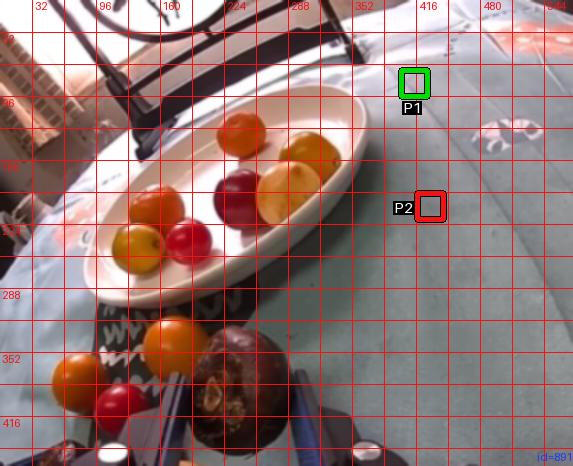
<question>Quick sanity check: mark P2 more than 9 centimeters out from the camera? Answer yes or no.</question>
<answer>Yes.</answer>
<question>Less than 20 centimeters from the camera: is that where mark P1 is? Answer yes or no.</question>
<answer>No.</answer>
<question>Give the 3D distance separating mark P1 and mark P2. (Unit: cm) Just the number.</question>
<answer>16.8</answer>
